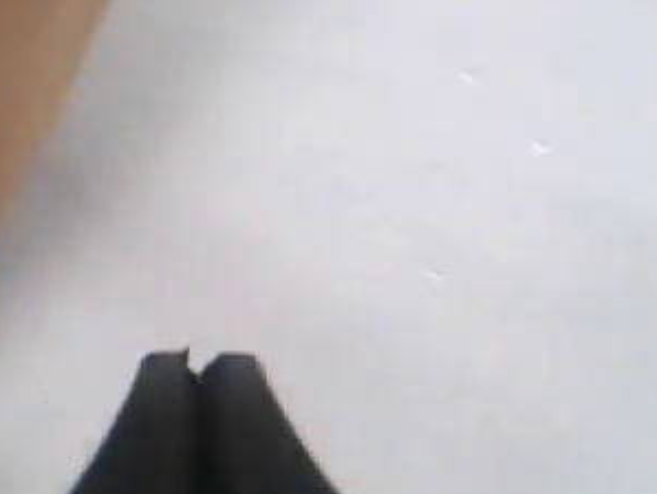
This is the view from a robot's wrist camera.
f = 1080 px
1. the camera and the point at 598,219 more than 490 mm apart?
nope
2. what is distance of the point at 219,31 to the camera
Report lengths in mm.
It's 292 mm away.
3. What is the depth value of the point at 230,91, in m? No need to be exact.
Maybe 0.28 m.
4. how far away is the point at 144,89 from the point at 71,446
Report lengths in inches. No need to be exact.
They're about 4 in apart.
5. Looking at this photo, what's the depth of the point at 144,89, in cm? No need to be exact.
About 28 cm.
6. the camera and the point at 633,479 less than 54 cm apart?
yep
